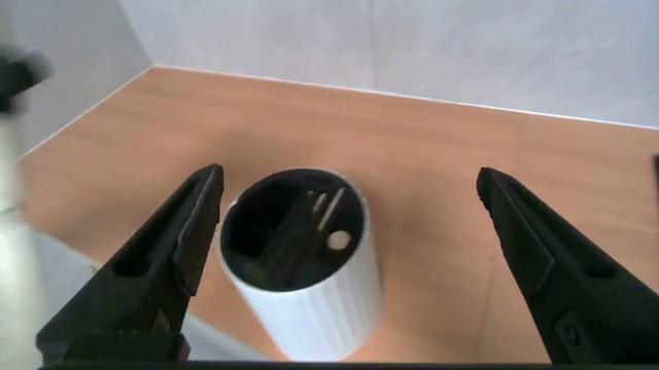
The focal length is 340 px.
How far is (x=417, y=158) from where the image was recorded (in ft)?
1.99

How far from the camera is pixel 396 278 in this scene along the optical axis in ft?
1.49

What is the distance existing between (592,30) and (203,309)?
68.0cm

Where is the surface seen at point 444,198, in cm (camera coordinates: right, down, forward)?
(18.7, 2.4, 53.2)

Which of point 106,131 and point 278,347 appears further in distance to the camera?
point 106,131

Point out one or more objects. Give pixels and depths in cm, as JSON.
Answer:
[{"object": "holder", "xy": [298, 257], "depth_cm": 29.6}]

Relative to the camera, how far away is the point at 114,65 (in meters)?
0.98

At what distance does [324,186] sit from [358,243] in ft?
0.24

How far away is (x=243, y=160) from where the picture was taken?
0.70 m

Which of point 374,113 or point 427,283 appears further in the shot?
point 374,113

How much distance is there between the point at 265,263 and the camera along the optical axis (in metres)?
0.29

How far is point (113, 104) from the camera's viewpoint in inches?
39.43

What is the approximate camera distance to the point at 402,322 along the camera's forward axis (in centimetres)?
41.2

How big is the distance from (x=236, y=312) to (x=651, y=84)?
0.68 meters

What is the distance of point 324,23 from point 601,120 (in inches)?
20.69

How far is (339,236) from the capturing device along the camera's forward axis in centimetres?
31.5

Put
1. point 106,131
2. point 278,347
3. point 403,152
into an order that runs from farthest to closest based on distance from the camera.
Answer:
point 106,131
point 403,152
point 278,347

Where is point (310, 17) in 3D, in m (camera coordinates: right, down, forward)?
(-0.032, -0.337, 0.679)
